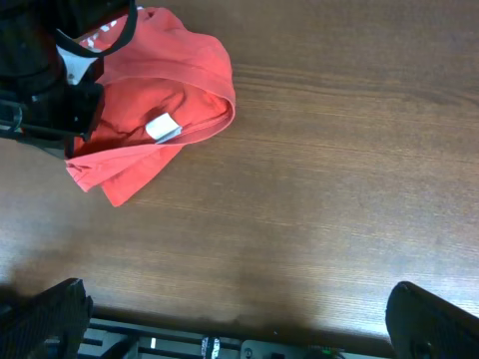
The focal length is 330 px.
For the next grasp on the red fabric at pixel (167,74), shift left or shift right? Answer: Relative to the gripper, the red fabric is on the left.
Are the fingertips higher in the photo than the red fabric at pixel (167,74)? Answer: No.
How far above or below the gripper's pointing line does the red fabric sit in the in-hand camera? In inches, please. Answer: Viewed through the wrist-mounted camera, the red fabric is displaced vertically from the gripper's boresight by 1.0 in up.
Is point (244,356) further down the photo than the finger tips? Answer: Yes.
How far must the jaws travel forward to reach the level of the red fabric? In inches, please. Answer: Only counting the approach direction, the red fabric is forward of the fingertip plane by 12.4 in.
